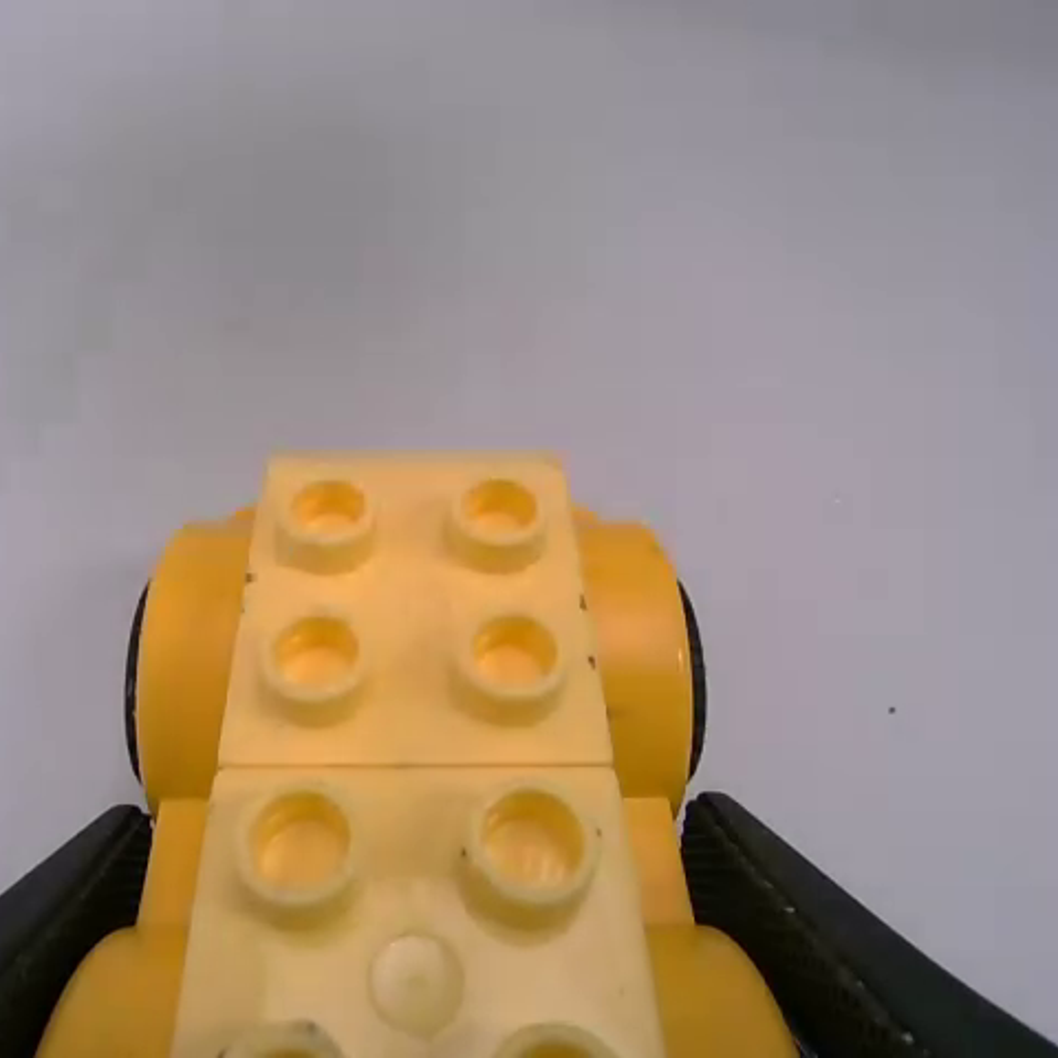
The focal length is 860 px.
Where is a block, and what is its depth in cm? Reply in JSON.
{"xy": [391, 913], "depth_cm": 6.1}
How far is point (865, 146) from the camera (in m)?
0.22
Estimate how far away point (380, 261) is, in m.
0.18
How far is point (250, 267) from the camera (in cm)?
17.9
